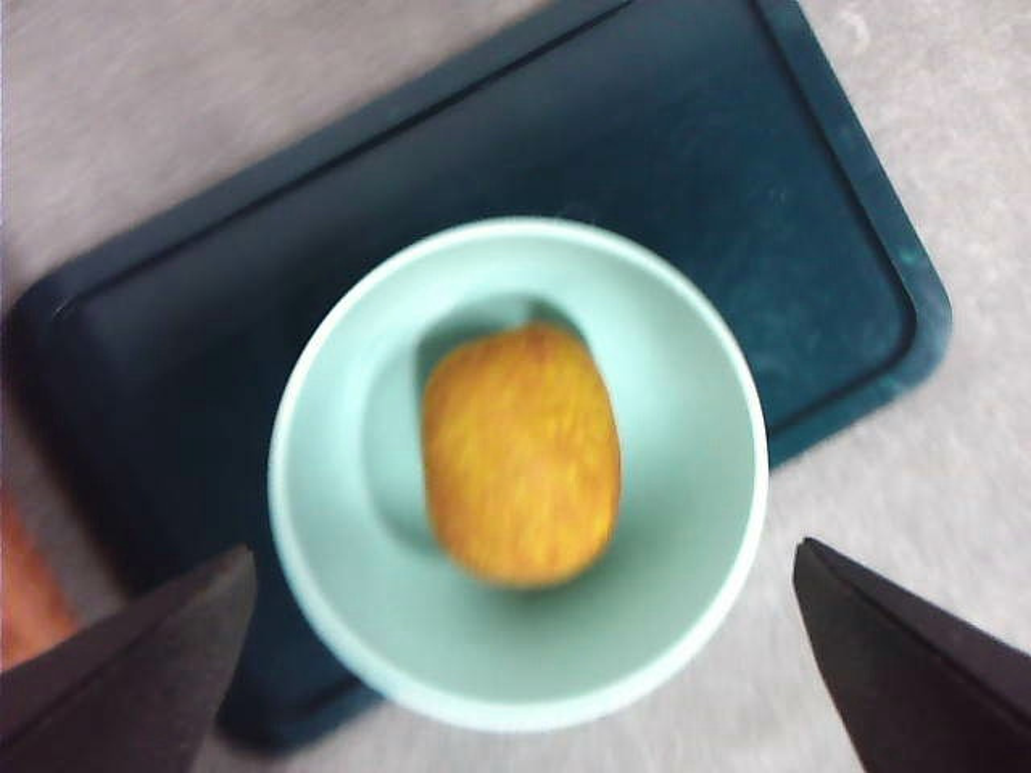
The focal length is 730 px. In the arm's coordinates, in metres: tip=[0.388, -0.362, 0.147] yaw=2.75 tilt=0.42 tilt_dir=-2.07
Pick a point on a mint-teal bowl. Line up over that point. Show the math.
Mint-teal bowl: pixel (709, 532)
Where the gripper would land: (519, 517)
Gap right in the picture ~ 0.049 m
Gap up in the picture ~ -0.004 m
Picture right, in the arm's axes = (cos(yaw), sin(yaw)) = (cos(2.75), sin(2.75)) = (-0.924, 0.382)
Picture up, in the arm's axes = (-sin(yaw), cos(yaw)) = (-0.382, -0.924)
Move = gap right * picture right + gap up * picture up = 0.049 * (-0.924, 0.382) + (-0.004) * (-0.382, -0.924) = (-0.044, 0.022) m
New position = tip + move = (0.388, -0.362) + (-0.044, 0.022) = (0.344, -0.340) m
Length of the move = sqrt((-0.044)**2 + 0.022**2) = 0.049 m
Lined up to begin with (within 0.02 m)? 0.049 >= 0.02, so no
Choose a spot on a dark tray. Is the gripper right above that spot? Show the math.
Dark tray: pixel (757, 192)
Where the gripper would land: (519, 517)
Gap right in the picture ~ 0.078 m
Gap up in the picture ~ 0.099 m
Picture right, in the arm's axes = (cos(yaw), sin(yaw)) = (cos(2.75), sin(2.75)) = (-0.924, 0.382)
Picture up, in the arm's axes = (-sin(yaw), cos(yaw)) = (-0.382, -0.924)
Move = gap right * picture right + gap up * picture up = 0.078 * (-0.924, 0.382) + 0.099 * (-0.382, -0.924) = (-0.110, -0.062) m
New position = tip + move = (0.388, -0.362) + (-0.110, -0.062) = (0.278, -0.424) m
Length of the move = sqrt((-0.110)**2 + (-0.062)**2) = 0.126 m
Lined up (within 0.02 m)? 0.126 >= 0.02, so no
